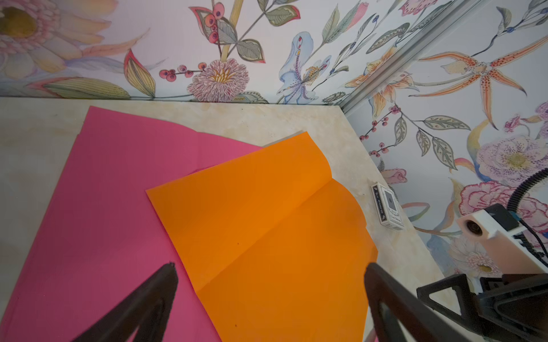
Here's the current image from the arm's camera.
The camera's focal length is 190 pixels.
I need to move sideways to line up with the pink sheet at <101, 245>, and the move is thirteen centimetres left.
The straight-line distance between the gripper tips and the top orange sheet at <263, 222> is fifteen centimetres.
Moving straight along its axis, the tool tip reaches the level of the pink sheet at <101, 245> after five centimetres.
